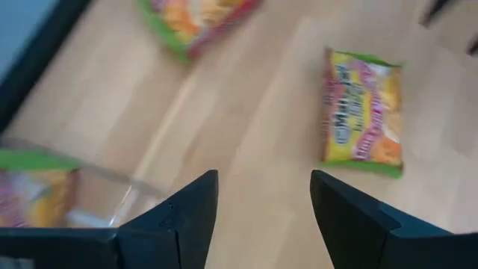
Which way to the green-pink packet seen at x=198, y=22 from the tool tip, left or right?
Left

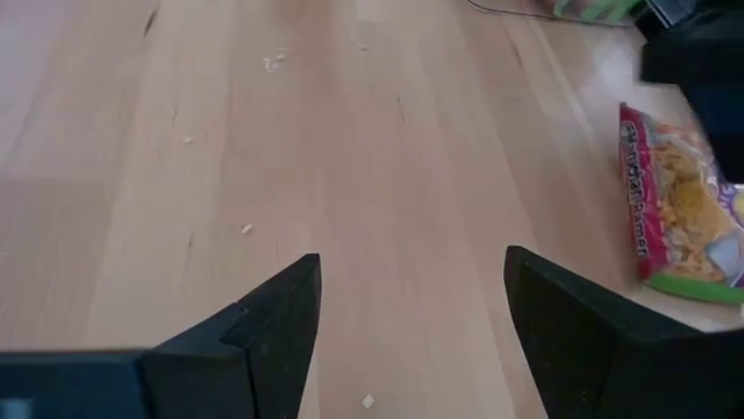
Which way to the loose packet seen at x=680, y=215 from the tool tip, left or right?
Right

